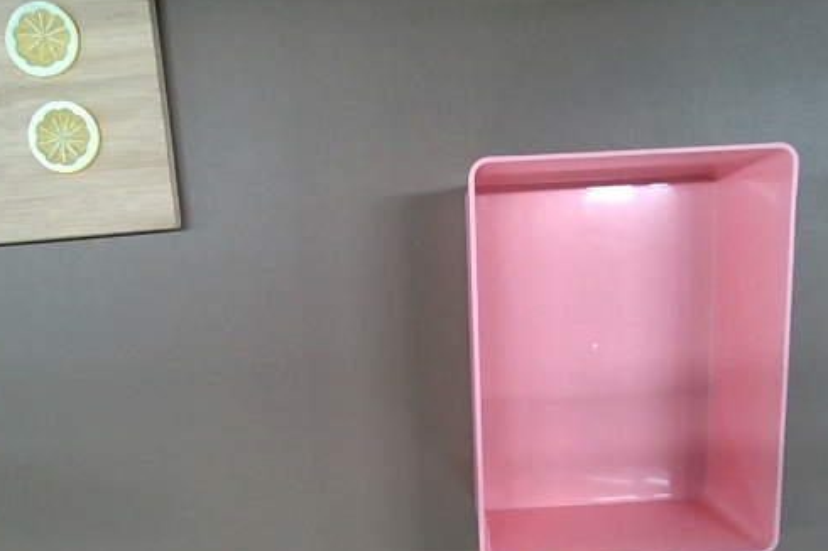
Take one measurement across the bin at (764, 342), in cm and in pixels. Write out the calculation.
Physical span ~ 25.1 cm
Opposite edges: (473, 362), (788, 352)
Span in the image = sqrt((788 - 473)**2 + (362 - 352)**2) = 315 px
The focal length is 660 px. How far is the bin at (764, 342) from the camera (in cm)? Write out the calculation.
Depth = focal length * physical span / span in the image = 660 * 25.1 / 315 = 52.6 cm
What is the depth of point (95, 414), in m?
0.604
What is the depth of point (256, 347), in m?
0.594
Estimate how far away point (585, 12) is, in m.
0.547
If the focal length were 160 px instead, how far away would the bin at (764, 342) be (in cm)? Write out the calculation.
Depth = focal length * physical span / span in the image = 160 * 25.1 / 315 = 12.7 cm
